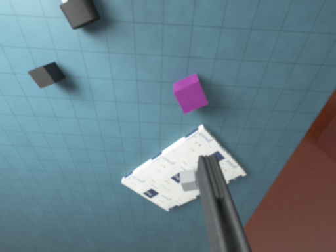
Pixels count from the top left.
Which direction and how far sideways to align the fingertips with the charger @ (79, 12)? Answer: Left: 13.5 cm.
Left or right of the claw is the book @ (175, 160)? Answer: Left.
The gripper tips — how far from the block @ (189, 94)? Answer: Around 13.4 cm.
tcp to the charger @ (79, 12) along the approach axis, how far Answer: Around 15.6 cm.
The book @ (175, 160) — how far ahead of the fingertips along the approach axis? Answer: Around 16.1 cm.
